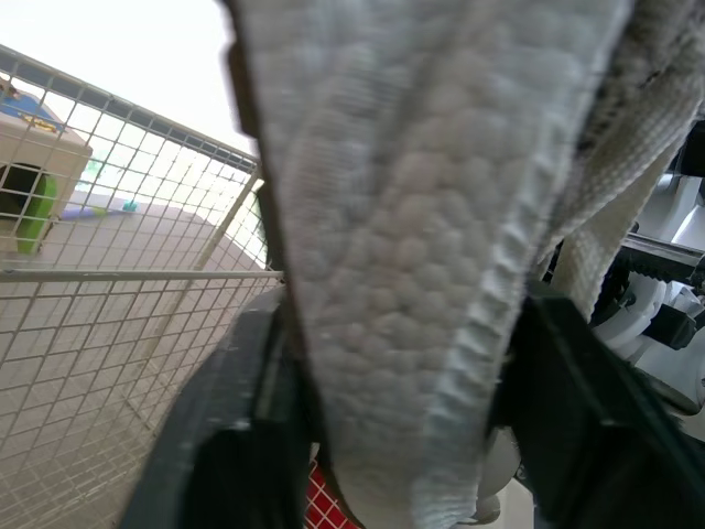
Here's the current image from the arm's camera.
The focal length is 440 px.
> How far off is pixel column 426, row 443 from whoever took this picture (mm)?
Its depth is about 71 mm.
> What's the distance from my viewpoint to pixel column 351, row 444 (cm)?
7.3 cm.
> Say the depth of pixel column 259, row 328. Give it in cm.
It's about 6.9 cm away.
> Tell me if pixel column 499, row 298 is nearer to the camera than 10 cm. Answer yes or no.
Yes.
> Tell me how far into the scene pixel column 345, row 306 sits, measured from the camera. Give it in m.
It's 0.060 m away.
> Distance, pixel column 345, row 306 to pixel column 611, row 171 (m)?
Close to 0.047 m.
